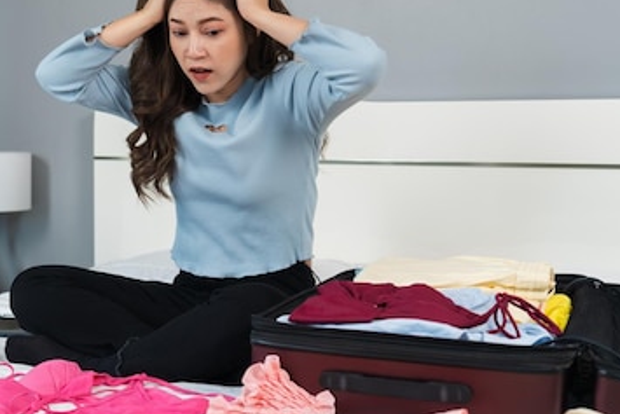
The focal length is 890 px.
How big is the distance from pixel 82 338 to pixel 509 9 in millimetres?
1537

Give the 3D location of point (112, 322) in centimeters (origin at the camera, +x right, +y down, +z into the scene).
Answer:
(-37, 21, 162)

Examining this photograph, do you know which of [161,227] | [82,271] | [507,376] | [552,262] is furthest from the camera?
[161,227]

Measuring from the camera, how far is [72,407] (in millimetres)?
1270

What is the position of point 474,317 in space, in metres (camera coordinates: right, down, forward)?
(0.24, 0.17, 1.36)

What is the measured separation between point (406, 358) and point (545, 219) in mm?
1279

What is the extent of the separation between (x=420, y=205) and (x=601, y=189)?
473 mm

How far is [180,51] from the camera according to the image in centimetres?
172

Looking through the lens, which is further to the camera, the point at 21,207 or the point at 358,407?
the point at 21,207

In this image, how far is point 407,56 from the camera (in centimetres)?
263

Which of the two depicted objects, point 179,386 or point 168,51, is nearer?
point 179,386

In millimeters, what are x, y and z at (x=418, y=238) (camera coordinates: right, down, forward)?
(301, 89, 2531)

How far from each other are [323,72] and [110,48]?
470 millimetres

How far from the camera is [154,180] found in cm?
185

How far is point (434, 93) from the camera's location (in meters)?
2.61

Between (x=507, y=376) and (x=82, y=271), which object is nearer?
(x=507, y=376)

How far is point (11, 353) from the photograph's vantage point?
1.57 m

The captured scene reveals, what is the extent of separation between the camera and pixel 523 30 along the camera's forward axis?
2.50 metres

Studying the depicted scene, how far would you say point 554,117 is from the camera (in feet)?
7.87

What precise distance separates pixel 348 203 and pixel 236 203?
896mm

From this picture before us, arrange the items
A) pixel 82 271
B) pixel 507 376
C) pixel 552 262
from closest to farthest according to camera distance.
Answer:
1. pixel 507 376
2. pixel 82 271
3. pixel 552 262

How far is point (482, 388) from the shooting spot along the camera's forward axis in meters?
1.22

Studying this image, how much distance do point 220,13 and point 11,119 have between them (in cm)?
179
